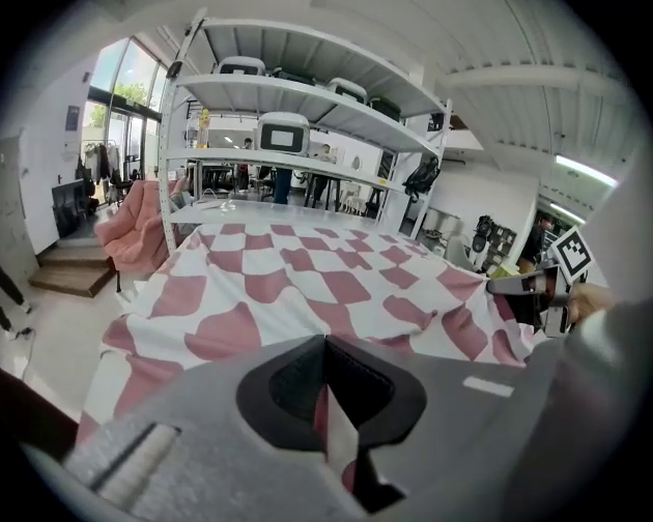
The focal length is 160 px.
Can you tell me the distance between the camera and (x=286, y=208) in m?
1.298

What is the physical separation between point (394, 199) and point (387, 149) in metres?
0.588

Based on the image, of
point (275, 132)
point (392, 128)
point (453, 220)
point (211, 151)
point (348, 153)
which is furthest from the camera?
point (348, 153)

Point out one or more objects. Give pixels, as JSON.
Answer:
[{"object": "cloth", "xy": [304, 276]}, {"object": "metal shelf rack", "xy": [304, 100]}]

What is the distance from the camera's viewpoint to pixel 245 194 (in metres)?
4.483

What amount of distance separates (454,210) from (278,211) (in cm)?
515.3

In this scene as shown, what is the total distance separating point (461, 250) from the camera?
1.073 meters

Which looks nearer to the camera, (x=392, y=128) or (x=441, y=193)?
(x=392, y=128)

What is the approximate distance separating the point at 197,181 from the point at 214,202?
410 millimetres

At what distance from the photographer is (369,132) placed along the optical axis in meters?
1.120

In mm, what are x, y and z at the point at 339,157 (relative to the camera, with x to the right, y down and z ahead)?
(467, -3630, 4912)

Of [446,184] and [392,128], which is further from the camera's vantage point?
[446,184]

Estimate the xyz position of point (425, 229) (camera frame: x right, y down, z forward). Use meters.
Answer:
(3.345, -1.063, 4.752)

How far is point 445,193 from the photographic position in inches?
158.69

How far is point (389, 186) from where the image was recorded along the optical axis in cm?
106.6

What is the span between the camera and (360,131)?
3.795 feet

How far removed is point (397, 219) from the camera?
6.020 ft

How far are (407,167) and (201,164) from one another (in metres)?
2.080
